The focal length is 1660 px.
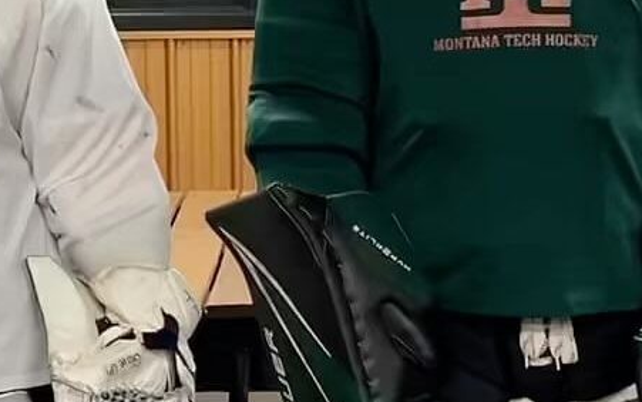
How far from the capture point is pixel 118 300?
1.69 m

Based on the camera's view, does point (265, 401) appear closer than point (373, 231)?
No

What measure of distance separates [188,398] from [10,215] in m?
0.27

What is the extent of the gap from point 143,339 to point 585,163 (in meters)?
0.49

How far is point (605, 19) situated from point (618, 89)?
0.24ft

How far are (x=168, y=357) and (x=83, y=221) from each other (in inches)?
6.6

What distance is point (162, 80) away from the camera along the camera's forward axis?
502 cm

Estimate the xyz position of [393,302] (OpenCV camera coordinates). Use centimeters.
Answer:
(7, 10, 171)

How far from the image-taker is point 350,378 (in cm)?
169

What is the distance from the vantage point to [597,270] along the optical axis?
171 cm

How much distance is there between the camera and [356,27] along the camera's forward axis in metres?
1.76

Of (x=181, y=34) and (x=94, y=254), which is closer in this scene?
(x=94, y=254)

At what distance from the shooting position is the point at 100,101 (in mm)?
1703

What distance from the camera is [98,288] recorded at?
1702 mm

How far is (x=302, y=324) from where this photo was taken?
68.0 inches

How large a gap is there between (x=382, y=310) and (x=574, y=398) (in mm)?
221

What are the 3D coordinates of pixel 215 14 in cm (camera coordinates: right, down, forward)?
(-32, -56, 503)

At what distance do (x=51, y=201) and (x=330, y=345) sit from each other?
325 mm

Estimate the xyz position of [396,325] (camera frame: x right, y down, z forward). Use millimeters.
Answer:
(77, 128, 1703)

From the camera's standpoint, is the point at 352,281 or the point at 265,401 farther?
the point at 265,401

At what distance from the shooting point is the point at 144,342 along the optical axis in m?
1.70
